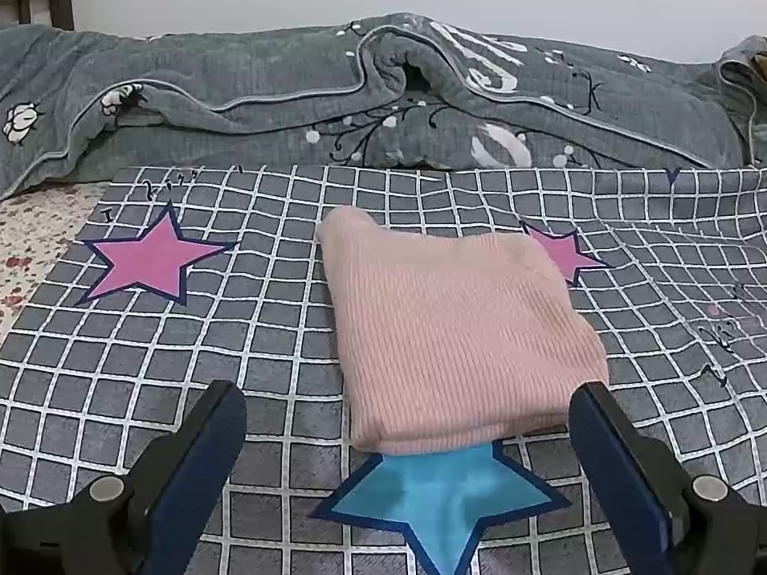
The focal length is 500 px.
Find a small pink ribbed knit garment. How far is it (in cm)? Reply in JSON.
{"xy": [466, 342], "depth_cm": 35.1}
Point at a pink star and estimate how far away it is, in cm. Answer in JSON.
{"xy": [154, 258], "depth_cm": 48.3}
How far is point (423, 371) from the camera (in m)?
0.33
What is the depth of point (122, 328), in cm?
38.9
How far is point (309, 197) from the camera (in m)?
0.62
